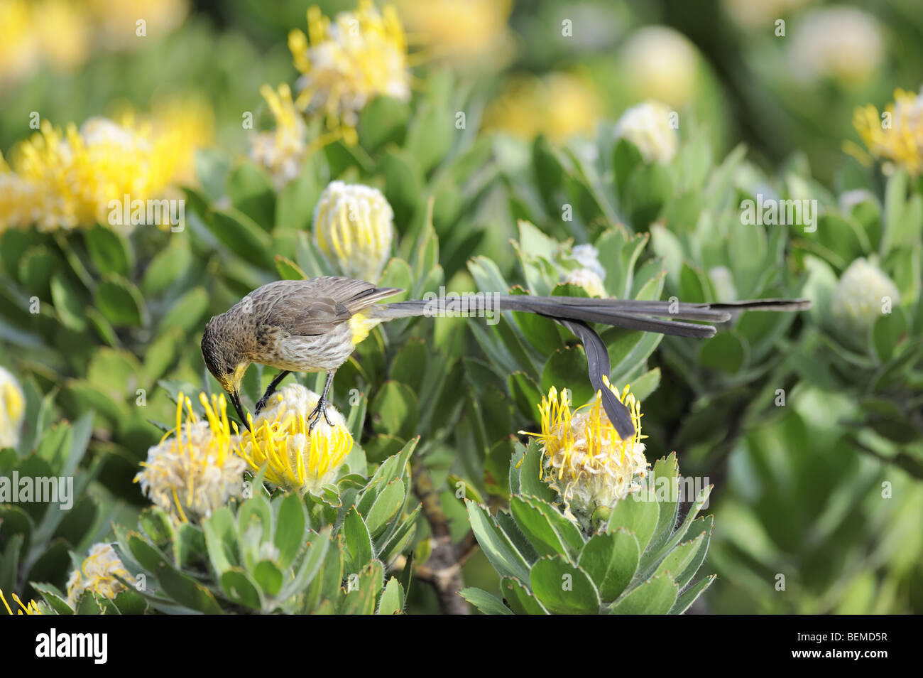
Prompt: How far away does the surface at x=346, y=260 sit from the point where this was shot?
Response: 91.6 cm

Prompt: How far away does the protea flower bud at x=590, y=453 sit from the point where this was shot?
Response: 76.2 cm

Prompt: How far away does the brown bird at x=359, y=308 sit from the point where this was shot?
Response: 84.0 cm

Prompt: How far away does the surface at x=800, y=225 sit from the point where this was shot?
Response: 103.4 cm

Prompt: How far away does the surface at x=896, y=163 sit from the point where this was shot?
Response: 107.5 cm

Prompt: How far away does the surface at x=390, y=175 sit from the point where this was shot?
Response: 101.3 cm

